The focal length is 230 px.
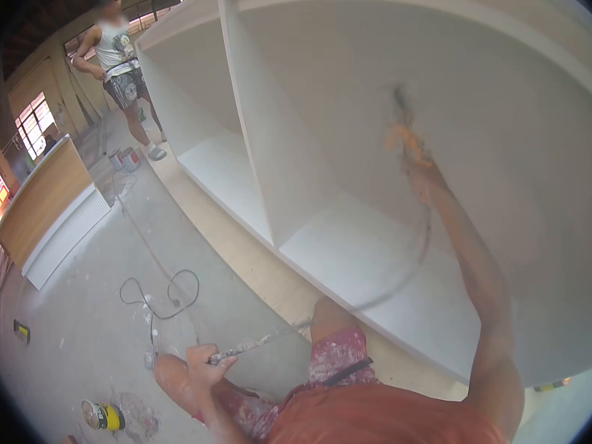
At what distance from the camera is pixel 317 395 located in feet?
1.47

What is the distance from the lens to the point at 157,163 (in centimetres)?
161.2

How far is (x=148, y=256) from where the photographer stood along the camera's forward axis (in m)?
1.15

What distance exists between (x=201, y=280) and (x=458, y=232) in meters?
1.05

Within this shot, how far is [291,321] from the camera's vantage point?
822mm

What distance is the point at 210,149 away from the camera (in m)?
1.03

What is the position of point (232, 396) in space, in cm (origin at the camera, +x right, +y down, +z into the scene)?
(-16.6, 43.8, 42.6)

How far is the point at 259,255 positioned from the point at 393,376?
0.74 metres

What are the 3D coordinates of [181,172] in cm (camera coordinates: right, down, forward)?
(-81.1, -33.7, 143.1)

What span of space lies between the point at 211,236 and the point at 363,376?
918mm

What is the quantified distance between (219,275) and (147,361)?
551 mm

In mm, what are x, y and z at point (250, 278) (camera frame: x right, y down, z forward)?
(-195, 241, 945)

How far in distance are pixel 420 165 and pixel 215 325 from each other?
3.121ft

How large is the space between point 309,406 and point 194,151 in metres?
1.20

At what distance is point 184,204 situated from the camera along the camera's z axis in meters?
1.26

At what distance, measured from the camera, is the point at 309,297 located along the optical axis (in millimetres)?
855

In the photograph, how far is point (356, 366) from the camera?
1.733 feet

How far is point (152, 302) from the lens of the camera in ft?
3.18
